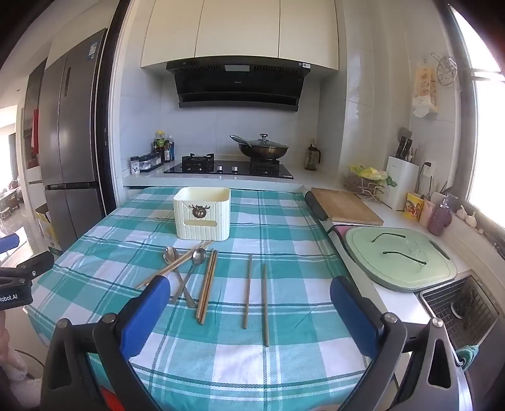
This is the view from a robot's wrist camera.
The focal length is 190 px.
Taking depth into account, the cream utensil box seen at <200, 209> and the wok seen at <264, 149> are 0.69 meters apart.
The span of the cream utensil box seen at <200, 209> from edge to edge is 0.16 meters.
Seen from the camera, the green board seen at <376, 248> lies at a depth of 0.42 meters.
